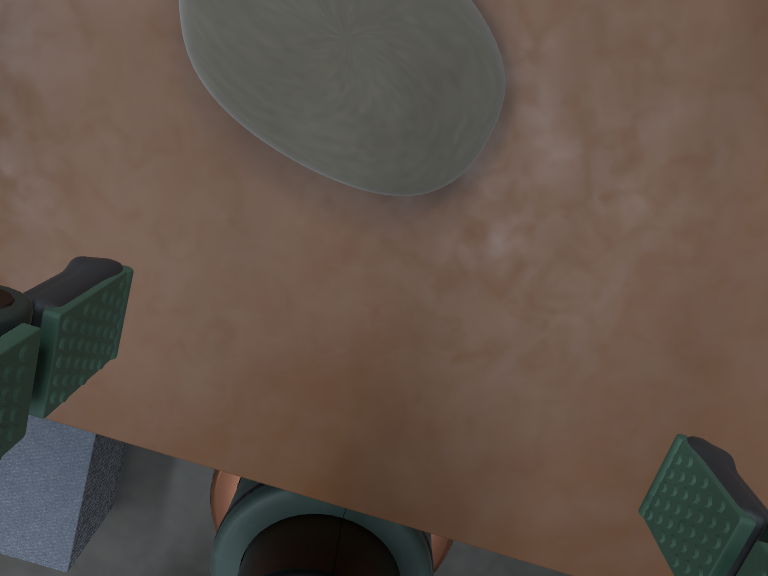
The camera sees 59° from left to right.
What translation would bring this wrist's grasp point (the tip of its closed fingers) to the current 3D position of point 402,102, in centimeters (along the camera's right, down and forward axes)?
(0.8, -13.8, 24.1)

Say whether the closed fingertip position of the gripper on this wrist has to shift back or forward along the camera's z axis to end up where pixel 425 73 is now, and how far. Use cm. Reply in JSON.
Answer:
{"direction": "forward", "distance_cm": 23.9}

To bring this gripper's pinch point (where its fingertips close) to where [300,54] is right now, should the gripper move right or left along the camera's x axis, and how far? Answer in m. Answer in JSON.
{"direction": "left", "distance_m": 0.052}

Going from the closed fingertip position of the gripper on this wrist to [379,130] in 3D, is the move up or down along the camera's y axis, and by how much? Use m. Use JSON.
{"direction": "up", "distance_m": 0.123}

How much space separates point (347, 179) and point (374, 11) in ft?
0.330

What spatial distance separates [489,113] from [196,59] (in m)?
0.183

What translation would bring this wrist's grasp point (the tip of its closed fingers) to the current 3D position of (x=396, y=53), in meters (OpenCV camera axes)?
(0.004, -0.165, 0.233)

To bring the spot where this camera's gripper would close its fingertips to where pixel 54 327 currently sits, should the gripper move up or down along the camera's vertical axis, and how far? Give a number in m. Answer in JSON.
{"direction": "up", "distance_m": 0.019}

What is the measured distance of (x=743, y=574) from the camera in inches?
5.23

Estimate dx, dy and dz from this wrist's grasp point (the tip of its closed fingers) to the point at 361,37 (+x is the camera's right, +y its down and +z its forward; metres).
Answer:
(-0.016, -0.172, 0.227)

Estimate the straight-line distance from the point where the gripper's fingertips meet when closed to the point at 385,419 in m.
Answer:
0.368

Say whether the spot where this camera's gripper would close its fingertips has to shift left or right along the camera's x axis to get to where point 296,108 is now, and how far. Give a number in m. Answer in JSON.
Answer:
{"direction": "left", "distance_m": 0.056}

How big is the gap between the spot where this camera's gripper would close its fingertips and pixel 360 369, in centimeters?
35.1

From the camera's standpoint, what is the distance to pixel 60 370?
0.456ft

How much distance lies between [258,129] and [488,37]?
154 mm

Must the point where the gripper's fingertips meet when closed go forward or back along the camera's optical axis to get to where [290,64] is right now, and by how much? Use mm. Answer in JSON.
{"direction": "forward", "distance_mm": 229}

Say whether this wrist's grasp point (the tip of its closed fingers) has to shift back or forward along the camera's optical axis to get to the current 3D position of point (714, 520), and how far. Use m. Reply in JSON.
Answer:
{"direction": "back", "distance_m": 0.025}

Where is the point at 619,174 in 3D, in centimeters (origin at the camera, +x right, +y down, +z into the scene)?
(16.1, -7.7, 46.5)

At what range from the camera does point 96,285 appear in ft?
0.485

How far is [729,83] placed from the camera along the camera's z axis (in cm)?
44.4
